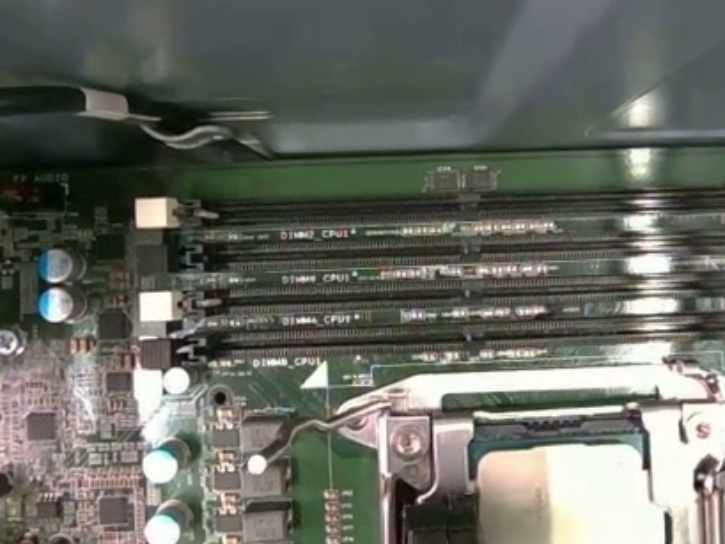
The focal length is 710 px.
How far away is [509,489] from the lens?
0.161m

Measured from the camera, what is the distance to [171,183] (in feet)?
0.558

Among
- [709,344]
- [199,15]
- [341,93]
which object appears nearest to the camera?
[199,15]

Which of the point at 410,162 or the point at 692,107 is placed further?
the point at 410,162

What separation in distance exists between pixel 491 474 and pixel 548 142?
7.8 cm

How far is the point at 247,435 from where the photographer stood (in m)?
0.164

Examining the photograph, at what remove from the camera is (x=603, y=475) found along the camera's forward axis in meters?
0.160

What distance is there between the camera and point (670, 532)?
0.161 meters

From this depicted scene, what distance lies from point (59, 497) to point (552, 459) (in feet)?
0.383

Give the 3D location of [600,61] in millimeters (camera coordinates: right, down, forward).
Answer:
(37, -33, 106)

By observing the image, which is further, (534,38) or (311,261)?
(311,261)

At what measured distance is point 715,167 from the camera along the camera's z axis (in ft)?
0.541

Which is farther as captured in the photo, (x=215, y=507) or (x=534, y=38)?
(x=215, y=507)

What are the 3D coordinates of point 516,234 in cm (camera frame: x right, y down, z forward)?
(3.7, -0.9, 16.7)

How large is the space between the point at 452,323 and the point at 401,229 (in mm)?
26

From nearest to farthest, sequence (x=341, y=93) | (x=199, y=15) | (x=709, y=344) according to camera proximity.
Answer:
(x=199, y=15) < (x=341, y=93) < (x=709, y=344)

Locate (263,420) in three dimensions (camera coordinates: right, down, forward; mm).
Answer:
(-23, 34, 165)

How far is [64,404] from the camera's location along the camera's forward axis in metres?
0.172

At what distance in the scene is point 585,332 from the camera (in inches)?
6.55

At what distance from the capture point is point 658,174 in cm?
16.6

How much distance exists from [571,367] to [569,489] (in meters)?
0.028

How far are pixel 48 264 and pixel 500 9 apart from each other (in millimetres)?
121

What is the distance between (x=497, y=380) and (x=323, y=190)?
6.1cm
